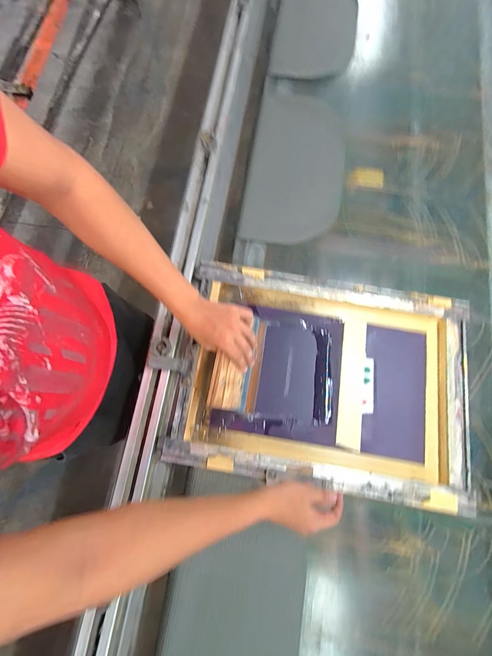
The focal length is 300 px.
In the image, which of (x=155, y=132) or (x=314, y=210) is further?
(x=155, y=132)

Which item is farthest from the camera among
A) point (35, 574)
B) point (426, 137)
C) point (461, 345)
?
point (426, 137)

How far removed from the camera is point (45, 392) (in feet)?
1.020

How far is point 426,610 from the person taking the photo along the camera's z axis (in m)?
0.494

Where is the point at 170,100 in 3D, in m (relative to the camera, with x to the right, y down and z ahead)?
(-0.428, -1.286, 1.678)

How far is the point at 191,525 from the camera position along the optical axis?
0.361 meters

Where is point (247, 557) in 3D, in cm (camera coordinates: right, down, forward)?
(0.6, 77.3, 99.7)

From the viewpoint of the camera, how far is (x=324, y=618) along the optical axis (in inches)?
19.92

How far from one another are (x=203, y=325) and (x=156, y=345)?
0.143m

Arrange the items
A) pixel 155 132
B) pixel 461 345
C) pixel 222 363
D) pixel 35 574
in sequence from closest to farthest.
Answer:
1. pixel 35 574
2. pixel 222 363
3. pixel 461 345
4. pixel 155 132

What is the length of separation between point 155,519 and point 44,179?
39.9cm

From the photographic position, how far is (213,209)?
2.275ft

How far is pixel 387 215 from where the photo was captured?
0.690 m

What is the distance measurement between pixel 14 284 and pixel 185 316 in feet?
0.779

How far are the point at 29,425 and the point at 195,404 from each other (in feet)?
0.950

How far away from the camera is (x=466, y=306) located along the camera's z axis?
603mm

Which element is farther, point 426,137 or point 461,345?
point 426,137

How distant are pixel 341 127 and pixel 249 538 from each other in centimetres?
132.8

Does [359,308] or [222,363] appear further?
[359,308]

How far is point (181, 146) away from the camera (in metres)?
1.599

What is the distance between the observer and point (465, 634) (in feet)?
1.595

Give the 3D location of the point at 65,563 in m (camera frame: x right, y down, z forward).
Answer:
(-0.170, 0.222, 0.280)

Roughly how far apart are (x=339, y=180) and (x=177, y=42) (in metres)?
1.757
